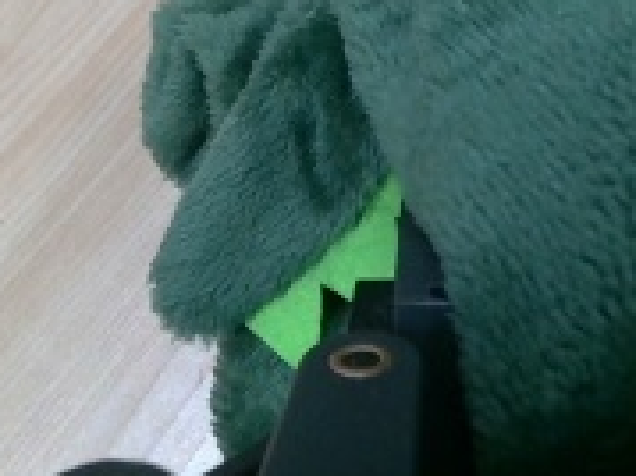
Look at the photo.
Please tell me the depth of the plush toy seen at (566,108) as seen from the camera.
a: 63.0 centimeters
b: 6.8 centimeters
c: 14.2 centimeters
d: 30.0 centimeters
b
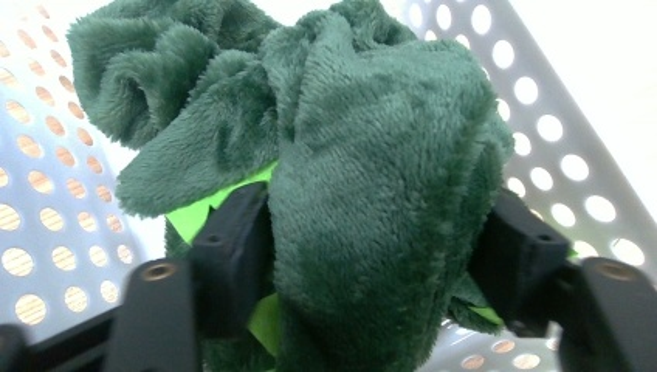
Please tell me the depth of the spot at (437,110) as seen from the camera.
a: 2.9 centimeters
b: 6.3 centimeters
b
